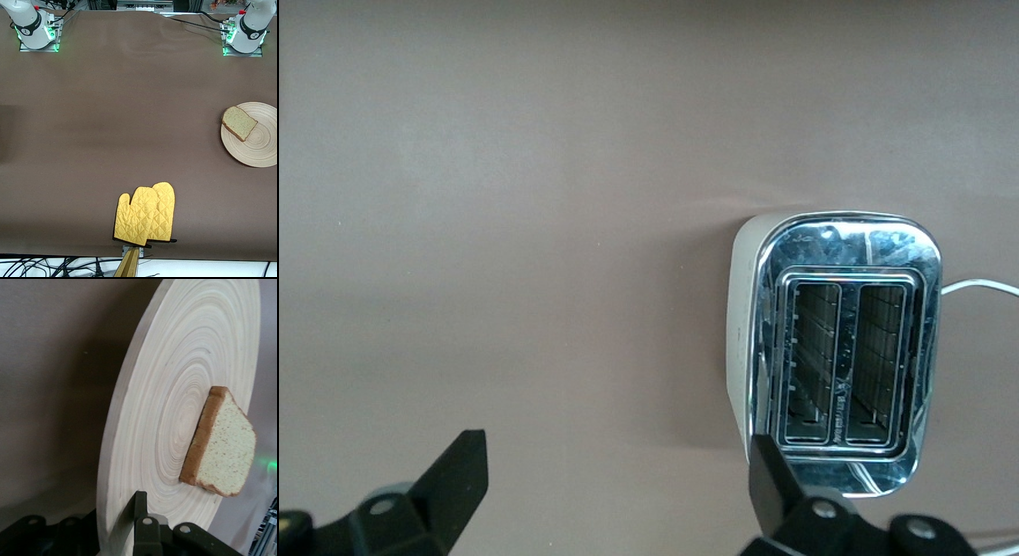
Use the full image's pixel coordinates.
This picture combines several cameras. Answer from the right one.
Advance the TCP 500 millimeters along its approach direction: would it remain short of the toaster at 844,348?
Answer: nope
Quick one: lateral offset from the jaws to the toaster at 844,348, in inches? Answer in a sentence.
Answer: The arm's lateral step to align the jaws with the toaster at 844,348 is 6.7 inches right.
